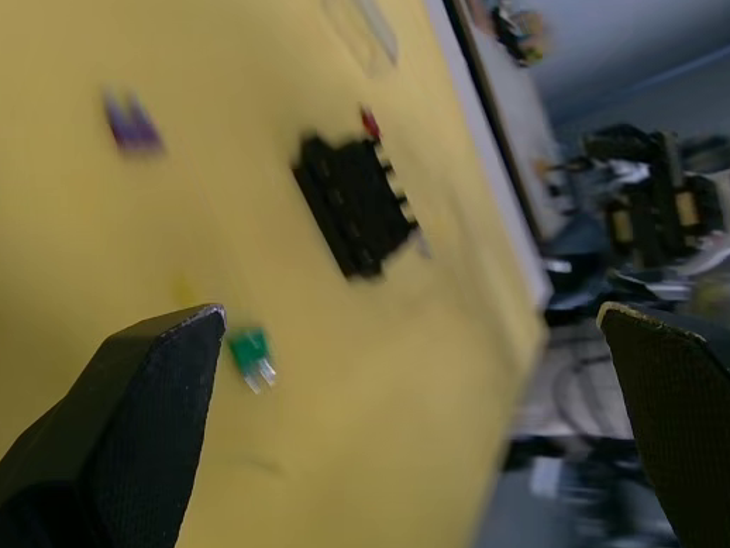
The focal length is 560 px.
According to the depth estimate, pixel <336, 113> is 36 centimeters from the camera.
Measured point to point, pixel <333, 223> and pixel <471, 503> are 18 centimeters apart.
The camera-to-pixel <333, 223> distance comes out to 28 centimeters.
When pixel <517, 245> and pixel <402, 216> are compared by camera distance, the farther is pixel <517, 245>.
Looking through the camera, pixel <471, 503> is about 32 centimeters away.
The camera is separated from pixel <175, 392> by 8 centimeters.
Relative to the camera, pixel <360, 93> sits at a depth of 41 centimeters.
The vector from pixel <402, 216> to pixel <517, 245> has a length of 45 centimeters.
